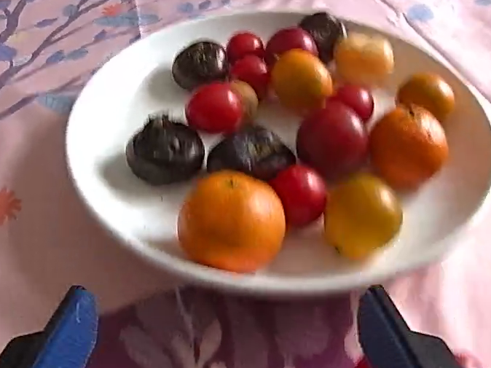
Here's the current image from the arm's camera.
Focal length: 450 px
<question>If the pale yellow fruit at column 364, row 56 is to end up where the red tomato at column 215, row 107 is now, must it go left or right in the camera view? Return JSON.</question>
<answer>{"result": "left"}</answer>
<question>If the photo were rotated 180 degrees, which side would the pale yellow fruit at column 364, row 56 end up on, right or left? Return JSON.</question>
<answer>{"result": "left"}</answer>
